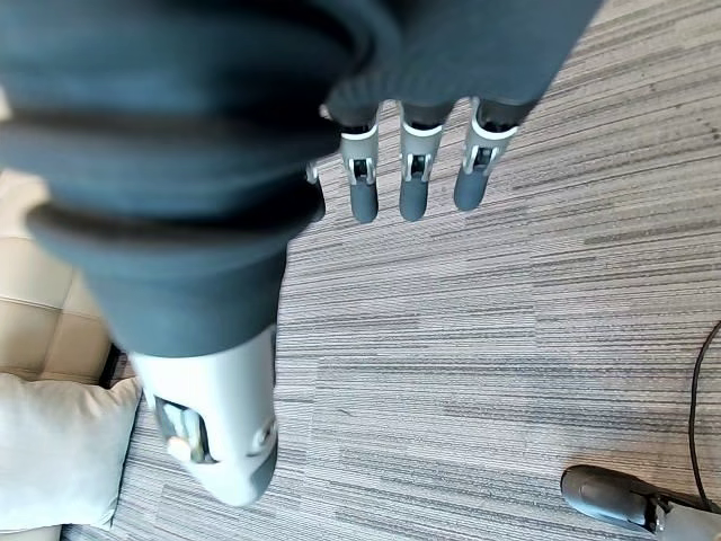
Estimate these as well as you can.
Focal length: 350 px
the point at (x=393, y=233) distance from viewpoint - 79.9 centimetres
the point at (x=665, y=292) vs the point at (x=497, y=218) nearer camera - the point at (x=665, y=292)
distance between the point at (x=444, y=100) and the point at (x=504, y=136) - 6.3 centimetres
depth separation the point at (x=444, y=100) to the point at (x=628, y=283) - 47.1 centimetres
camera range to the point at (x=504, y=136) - 13.3 centimetres
